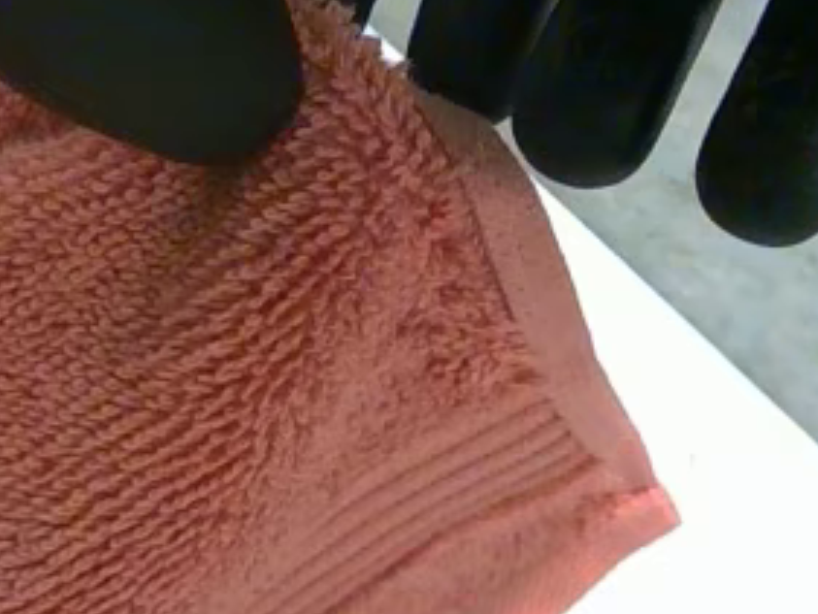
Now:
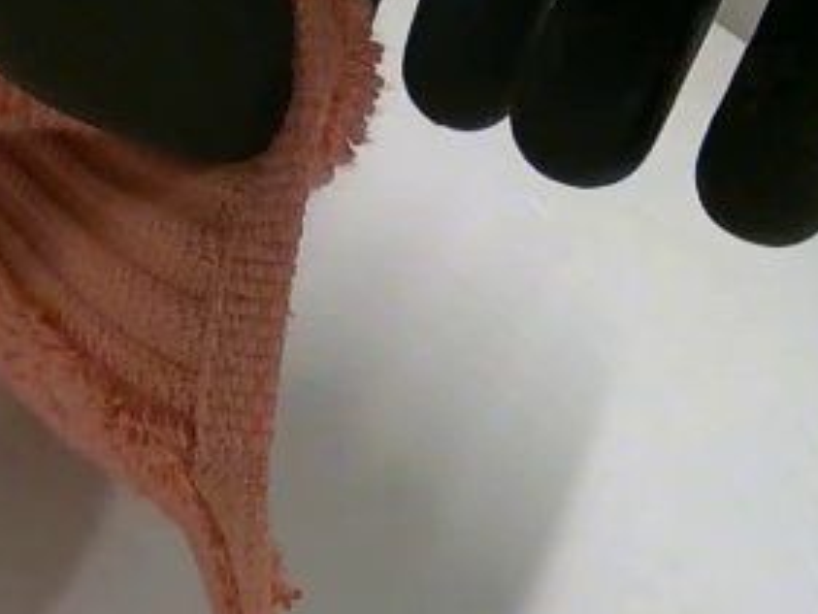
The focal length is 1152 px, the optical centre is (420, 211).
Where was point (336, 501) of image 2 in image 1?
out of view
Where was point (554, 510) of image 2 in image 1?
out of view
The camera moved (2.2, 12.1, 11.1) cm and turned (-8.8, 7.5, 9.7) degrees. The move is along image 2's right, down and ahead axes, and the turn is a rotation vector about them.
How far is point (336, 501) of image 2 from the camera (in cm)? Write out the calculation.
Match in image 1: out of view, so can't triangulate
Depth by eye ~ 20.2 cm
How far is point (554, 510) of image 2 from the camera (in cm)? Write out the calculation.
Match in image 1: out of view, so can't triangulate
Depth by eye ~ 23.0 cm
